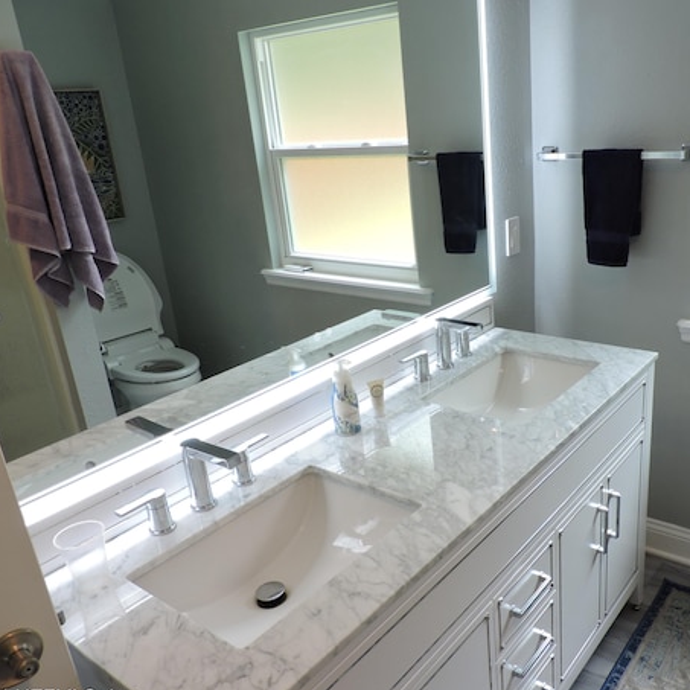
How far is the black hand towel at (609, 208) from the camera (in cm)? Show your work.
Opposite edges: (612, 149), (612, 267)
Actual size ≈ 37.1 cm
Size in pixels = 267 − 149 = 118 px
Focal length ≈ 700 px
Distance = focal length × actual size / size in pixels = 700 × 37.1 / 118 = 220.1 cm
